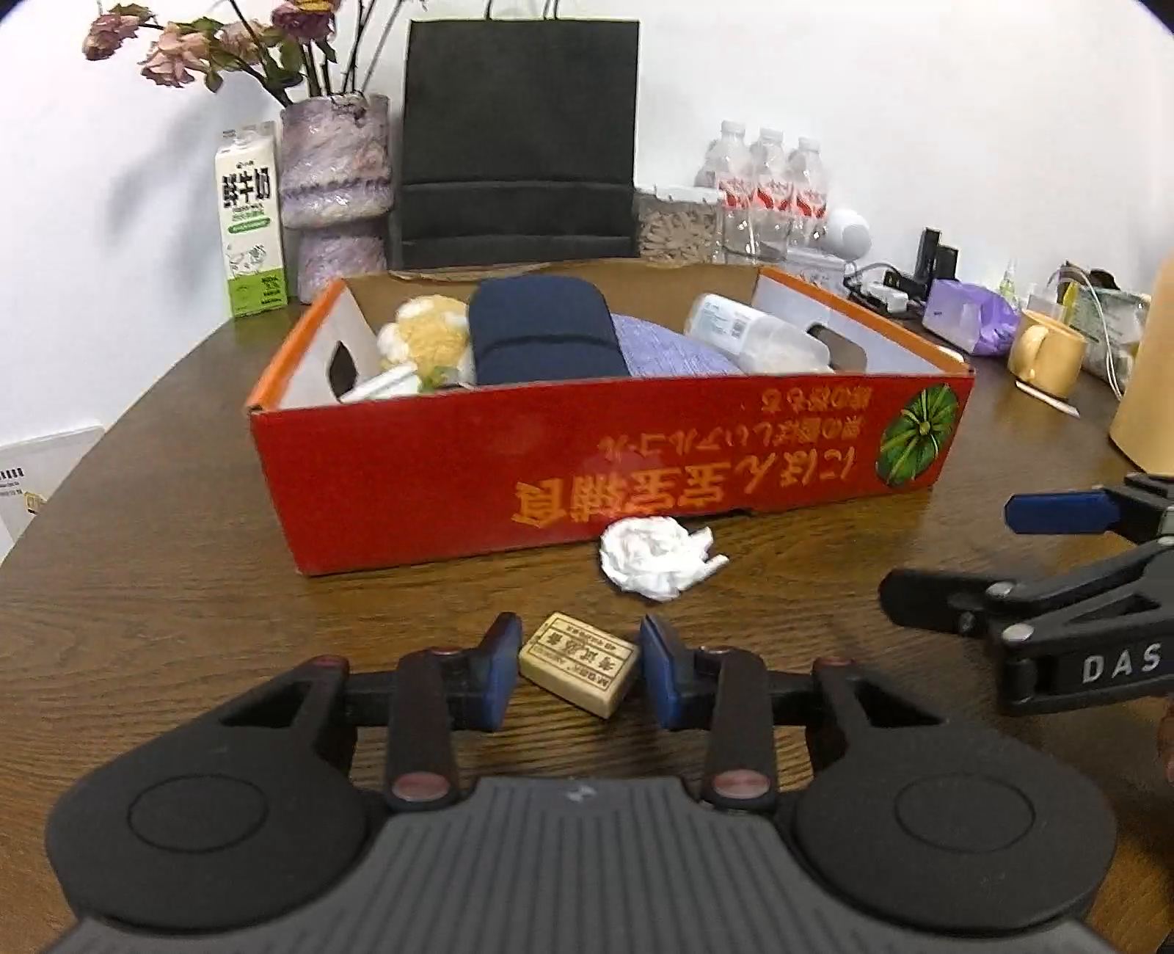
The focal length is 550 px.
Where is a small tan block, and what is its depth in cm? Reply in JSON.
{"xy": [577, 660], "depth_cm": 15.1}
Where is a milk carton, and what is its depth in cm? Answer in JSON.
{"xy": [246, 166], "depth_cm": 44.7}
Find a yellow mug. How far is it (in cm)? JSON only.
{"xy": [1037, 352], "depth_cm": 43.6}
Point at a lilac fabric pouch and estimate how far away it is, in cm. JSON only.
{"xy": [654, 352], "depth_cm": 28.3}
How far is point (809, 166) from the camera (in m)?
0.625
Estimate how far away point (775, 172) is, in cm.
62.7
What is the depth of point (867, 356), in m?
0.305
